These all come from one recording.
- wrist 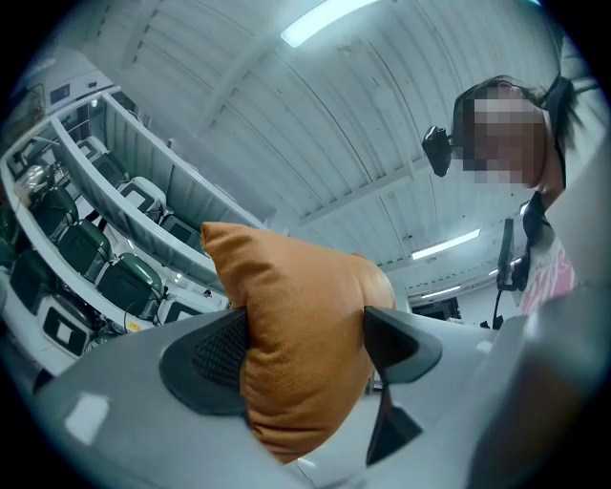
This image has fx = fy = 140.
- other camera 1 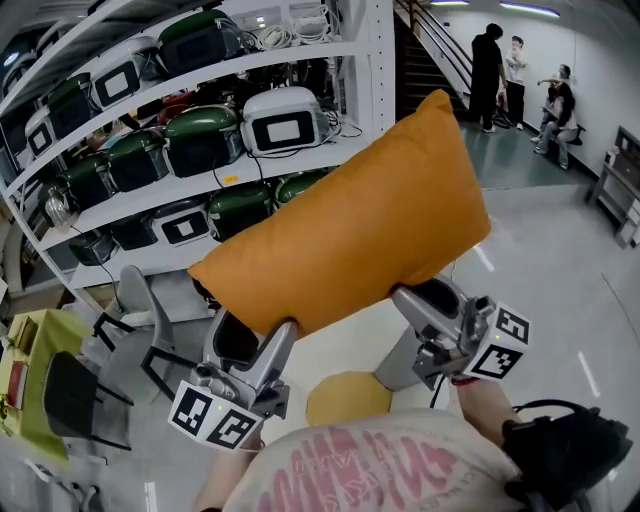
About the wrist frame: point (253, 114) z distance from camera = 123 cm
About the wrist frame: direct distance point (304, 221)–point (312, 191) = 51 cm
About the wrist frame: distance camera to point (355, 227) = 236 cm
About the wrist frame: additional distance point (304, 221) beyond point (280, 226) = 36 cm
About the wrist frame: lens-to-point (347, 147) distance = 143 cm
